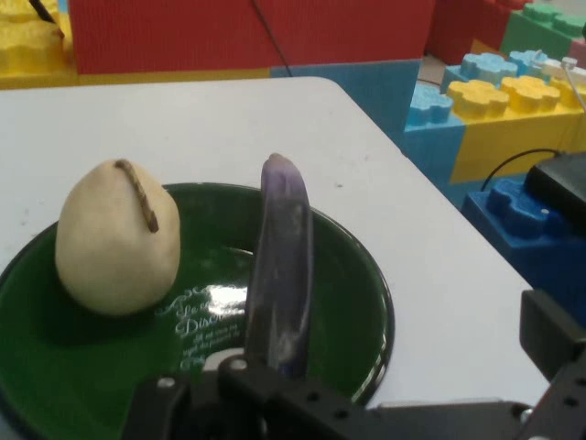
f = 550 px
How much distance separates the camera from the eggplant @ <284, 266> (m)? Close to 0.32 m.
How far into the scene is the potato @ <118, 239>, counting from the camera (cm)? Maybe 29 cm.
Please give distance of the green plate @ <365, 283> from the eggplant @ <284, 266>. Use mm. Looks like 59 mm.
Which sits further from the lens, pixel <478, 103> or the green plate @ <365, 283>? Pixel <478, 103> is deeper.
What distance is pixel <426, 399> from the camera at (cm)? 32 cm from the camera.
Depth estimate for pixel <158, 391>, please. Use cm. 12 cm from the camera.
